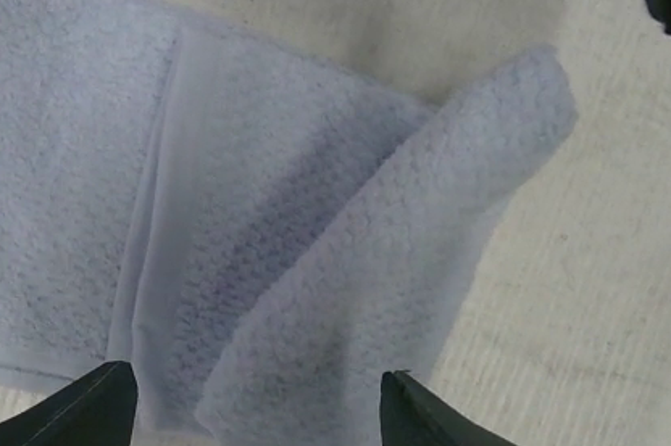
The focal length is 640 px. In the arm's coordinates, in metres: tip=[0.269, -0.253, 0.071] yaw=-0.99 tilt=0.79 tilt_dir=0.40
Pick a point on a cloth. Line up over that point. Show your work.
Cloth: pixel (37, 173)
Where the gripper would land: (250, 377)
Gap right in the image ≈ -0.058 m
Gap up in the image ≈ 0.052 m
Image right, in the arm's axes = (cos(yaw), sin(yaw)) = (cos(-0.99), sin(-0.99)) = (0.549, -0.836)
Image up, in the arm's axes = (-sin(yaw), cos(yaw)) = (0.836, 0.549)
Move = gap right × image right + gap up × image up = -0.058 × (0.549, -0.836) + 0.052 × (0.836, 0.549) = (0.012, 0.077) m
Target = tip + move = (0.269, -0.253) + (0.012, 0.077) = (0.281, -0.176) m
Distance to move = √(0.012² + 0.077²) = 0.078 m
Lined up already (within 0.02 m)? 0.078 ≥ 0.02, so no
